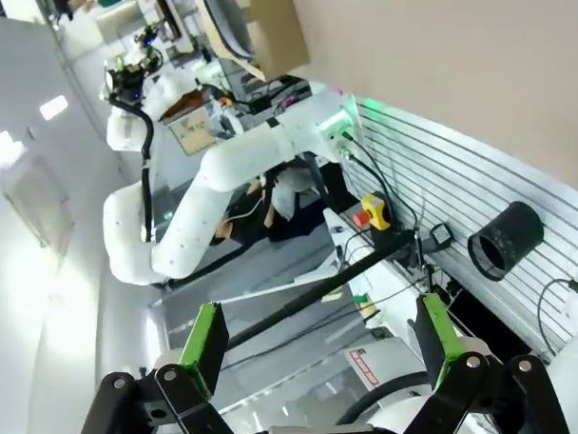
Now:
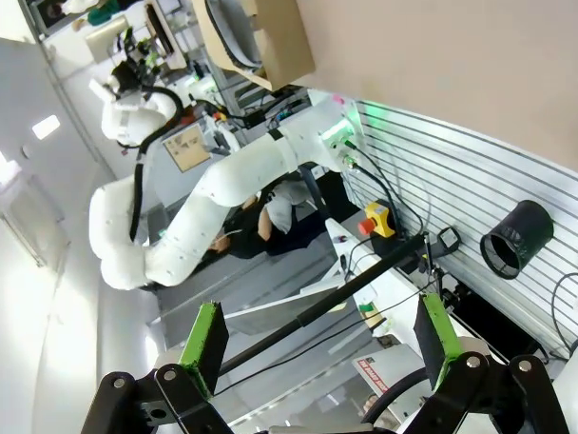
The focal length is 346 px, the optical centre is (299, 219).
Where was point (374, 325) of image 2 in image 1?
[367, 317]
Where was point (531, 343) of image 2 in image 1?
[520, 344]
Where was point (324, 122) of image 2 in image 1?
[322, 112]
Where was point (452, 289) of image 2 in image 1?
[443, 286]
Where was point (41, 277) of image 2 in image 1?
[44, 257]
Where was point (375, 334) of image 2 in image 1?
[368, 325]
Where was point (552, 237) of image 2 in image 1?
[542, 240]
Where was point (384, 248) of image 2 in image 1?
[378, 241]
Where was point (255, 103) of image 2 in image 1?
[262, 88]
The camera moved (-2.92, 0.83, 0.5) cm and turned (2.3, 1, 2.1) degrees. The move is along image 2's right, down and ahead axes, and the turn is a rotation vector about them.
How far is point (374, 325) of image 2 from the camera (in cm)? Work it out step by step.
Same point in image 1: (367, 317)
Lens distortion: small
Corrected for the turn = (367, 317) rotated by (-2.3, -1, -2.1) degrees = (365, 329)
Disparity in x = 365 - 374 = -9 px, too small to triangulate
Estimated depth ≈ 122.9 cm
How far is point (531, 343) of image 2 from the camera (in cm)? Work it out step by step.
Same point in image 1: (520, 344)
Lens distortion: too large to triangulate
Estimated depth ≈ 58.6 cm
